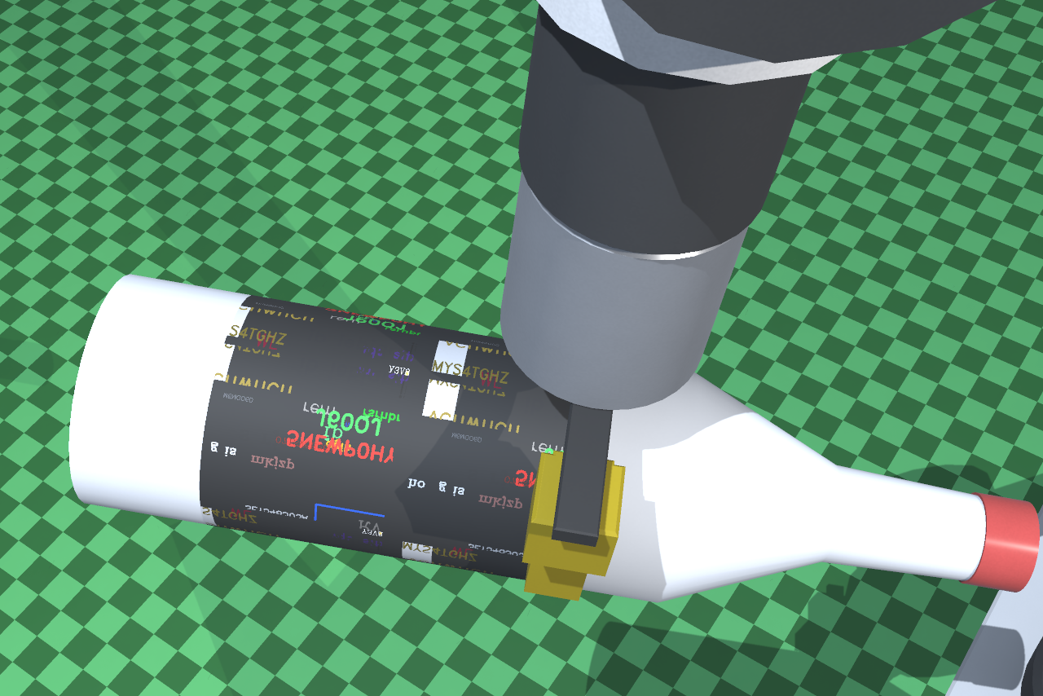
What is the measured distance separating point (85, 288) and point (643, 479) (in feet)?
6.102

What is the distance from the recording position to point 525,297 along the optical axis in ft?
1.119

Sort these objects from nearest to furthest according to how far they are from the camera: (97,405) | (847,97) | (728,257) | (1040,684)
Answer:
(728,257) < (97,405) < (1040,684) < (847,97)

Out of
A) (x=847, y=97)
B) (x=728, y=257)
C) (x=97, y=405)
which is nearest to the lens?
(x=728, y=257)

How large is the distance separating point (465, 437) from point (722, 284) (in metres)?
0.102

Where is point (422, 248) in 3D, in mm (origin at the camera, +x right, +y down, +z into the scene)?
(-158, -159, 2117)

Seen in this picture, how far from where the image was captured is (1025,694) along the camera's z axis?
0.728m

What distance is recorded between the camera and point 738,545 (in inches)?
16.03

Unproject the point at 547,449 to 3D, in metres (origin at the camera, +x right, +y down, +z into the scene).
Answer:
(0.008, 0.030, 0.397)

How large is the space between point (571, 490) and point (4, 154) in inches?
86.46

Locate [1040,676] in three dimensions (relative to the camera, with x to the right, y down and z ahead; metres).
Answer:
(0.279, 0.176, 0.715)

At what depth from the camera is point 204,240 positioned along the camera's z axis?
2.154 metres

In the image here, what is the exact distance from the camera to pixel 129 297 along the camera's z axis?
411 mm

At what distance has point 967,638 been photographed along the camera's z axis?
5.456ft

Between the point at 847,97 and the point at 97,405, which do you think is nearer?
the point at 97,405

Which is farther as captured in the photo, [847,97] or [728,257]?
[847,97]

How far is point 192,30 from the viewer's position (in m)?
2.484

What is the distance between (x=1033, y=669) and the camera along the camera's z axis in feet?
2.363

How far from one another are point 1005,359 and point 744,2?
183.2 cm

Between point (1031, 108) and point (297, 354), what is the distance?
209.1 centimetres

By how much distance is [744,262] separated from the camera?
6.761ft

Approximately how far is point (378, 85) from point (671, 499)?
80.74 inches
